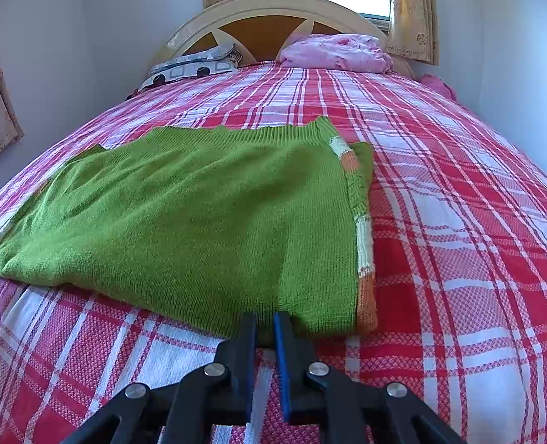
Q: how far apart the plaid bed at pixel (467, 257) and the spot at pixel (206, 289)
Tell me briefly. If it isn't there, say 'None'.
A: Roughly 6.6 inches.
